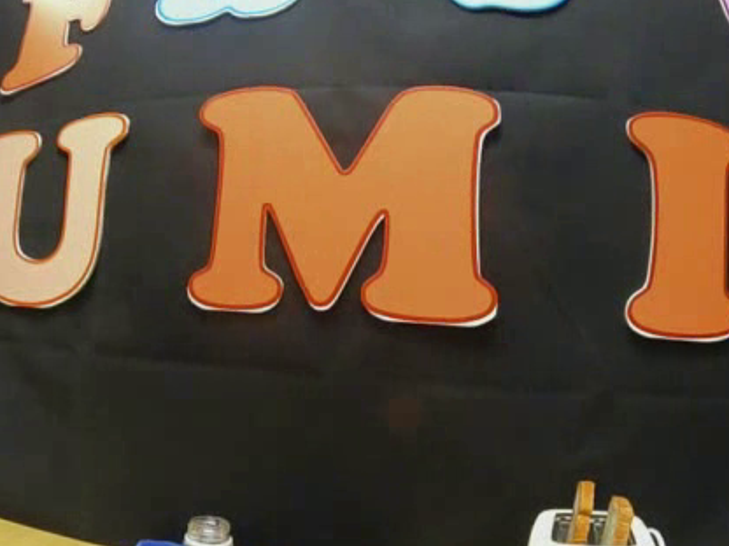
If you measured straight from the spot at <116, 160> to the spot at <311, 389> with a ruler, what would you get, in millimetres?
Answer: ~417 mm
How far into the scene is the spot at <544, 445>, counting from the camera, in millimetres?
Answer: ~531 mm
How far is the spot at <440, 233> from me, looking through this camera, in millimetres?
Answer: ~577 mm
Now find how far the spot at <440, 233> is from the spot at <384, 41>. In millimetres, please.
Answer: ~307 mm
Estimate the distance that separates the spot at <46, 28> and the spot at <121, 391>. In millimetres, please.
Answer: ~732 mm
